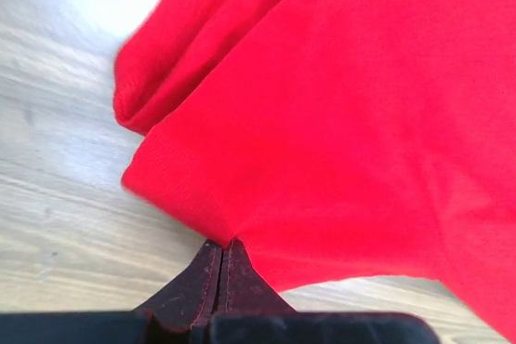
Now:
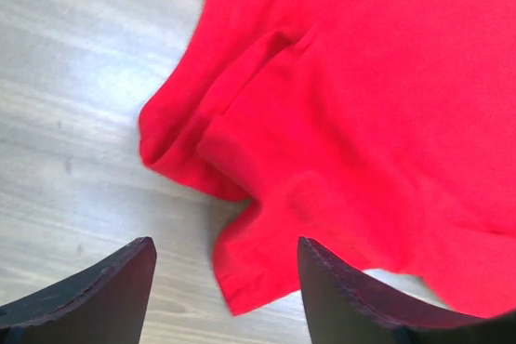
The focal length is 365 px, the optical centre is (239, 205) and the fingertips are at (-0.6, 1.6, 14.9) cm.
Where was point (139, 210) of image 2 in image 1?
[116, 169]
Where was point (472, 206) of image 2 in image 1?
[496, 190]
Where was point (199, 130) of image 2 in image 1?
[184, 87]
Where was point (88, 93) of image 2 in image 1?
[51, 24]
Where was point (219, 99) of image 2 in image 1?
[212, 45]
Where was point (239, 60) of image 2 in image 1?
out of view
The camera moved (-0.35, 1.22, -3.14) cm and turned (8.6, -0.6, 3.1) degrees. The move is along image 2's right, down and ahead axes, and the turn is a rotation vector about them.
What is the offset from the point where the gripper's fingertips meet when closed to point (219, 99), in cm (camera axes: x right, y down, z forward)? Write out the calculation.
In image 1: (212, 45)
Lens distortion: small
Corrected for the turn = (212, 45) rotated by (-8.6, 0.6, -3.1) degrees = (210, 108)
Parallax in x = 210 − 219 = -9 px, too small to triangulate
Depth ≈ 22.3 cm
Right of the camera = (x − centre x) × depth / focal length = (219 − 239) × 22.3 / 365 = -1.2 cm
Down from the camera = (y − centre y) × depth / focal length = (99 − 205) × 22.3 / 365 = -6.5 cm
Offset = (right, down, depth) − fingertips = (-1.2, -6.5, 22.3) − (-0.6, 1.6, 14.9) = (-0.6, -8.1, 7.4) cm
Between the fingers? no
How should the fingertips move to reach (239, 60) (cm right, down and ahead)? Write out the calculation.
In image 1: out of view, so can't triangulate
Depth ≈ 21.6 cm
Right of the camera = (x − centre x) × depth / focal length = (239 − 239) × 21.6 / 365 = 0.0 cm
Down from the camera = (y − centre y) × depth / focal length = (60 − 205) × 21.6 / 365 = -8.6 cm
Offset = (right, down, depth) − fingertips = (0.0, -8.6, 21.6) − (-0.6, 1.6, 14.9) = (0.6, -10.2, 6.7) cm
Between the fingers? no
